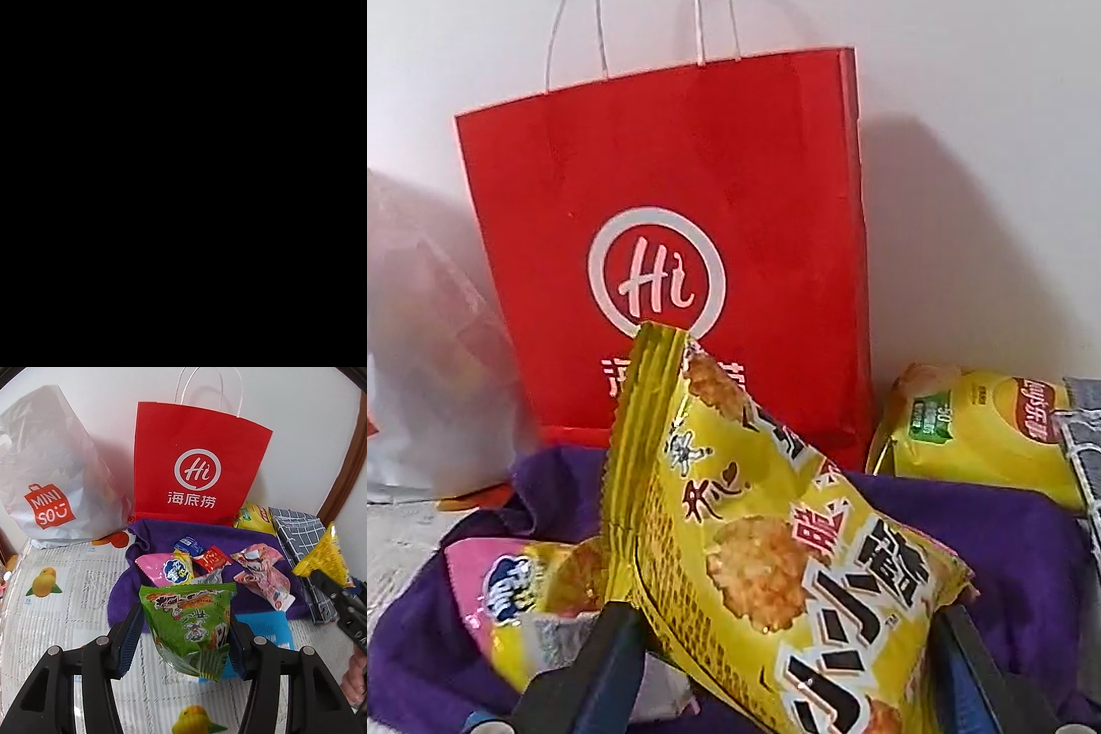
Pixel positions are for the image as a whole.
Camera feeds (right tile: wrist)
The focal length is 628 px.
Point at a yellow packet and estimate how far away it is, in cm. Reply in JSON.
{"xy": [773, 570], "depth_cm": 10.5}
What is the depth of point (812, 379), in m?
0.350
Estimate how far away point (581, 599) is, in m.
0.284
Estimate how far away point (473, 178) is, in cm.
31.3
